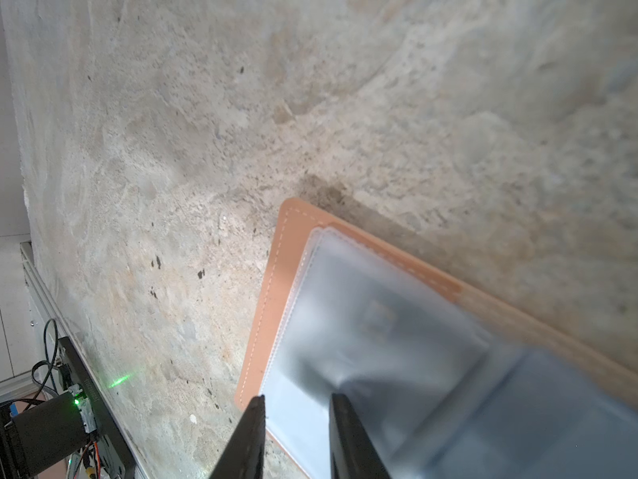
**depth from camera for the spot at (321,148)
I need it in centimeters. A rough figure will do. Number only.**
9

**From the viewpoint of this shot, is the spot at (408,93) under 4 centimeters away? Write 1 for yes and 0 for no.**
0

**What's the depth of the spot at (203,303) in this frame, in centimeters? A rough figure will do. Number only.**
15

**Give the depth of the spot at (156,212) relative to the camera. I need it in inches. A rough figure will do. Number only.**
6

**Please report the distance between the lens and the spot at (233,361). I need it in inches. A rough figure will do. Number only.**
5

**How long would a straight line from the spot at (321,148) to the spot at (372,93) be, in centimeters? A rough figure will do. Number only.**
2

